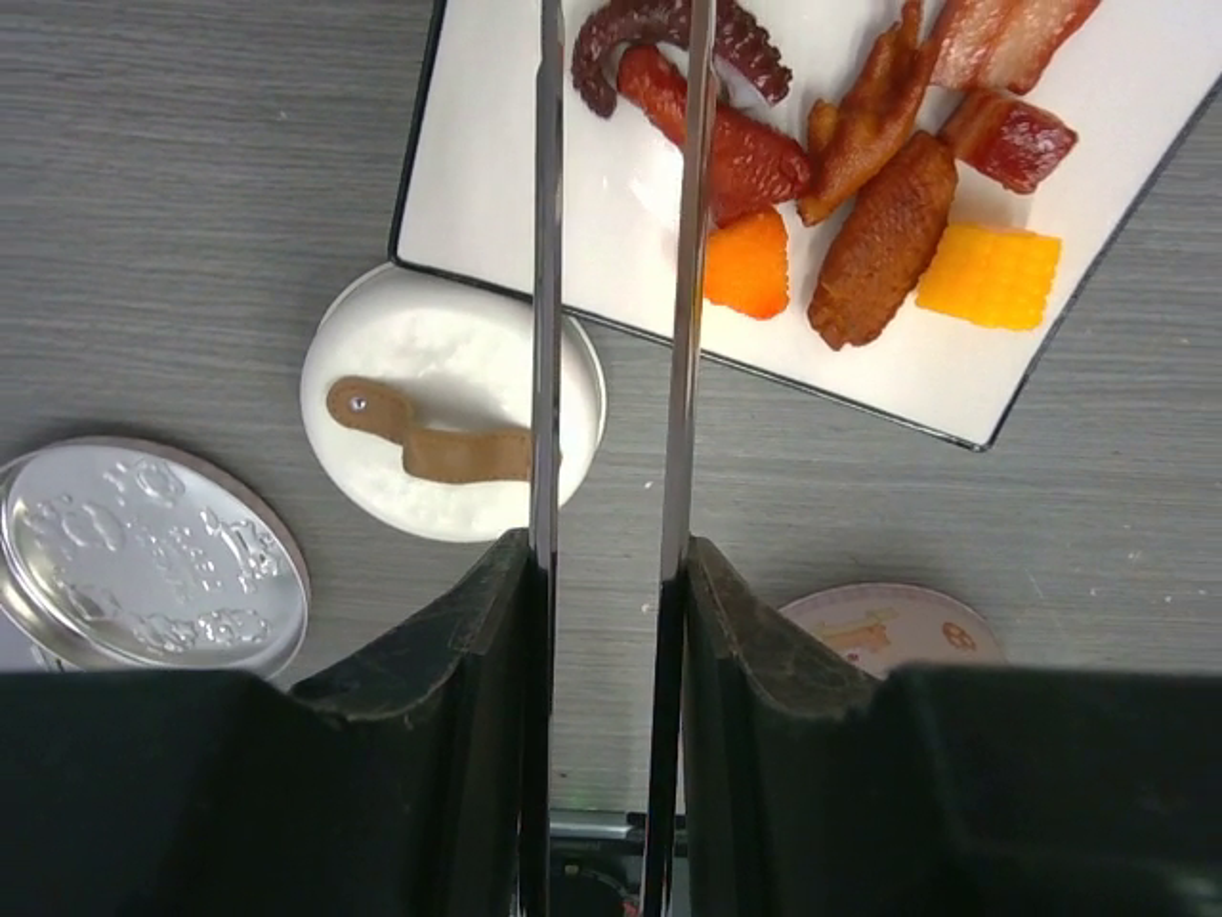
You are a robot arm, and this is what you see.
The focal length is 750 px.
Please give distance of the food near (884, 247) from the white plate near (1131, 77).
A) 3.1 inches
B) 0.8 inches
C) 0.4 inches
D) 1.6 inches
A
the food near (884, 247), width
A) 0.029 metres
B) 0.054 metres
A
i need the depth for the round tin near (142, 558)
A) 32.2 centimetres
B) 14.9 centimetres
A
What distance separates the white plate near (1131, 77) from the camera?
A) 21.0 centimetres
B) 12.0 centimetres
A
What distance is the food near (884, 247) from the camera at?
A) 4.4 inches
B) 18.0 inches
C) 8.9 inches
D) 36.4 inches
C
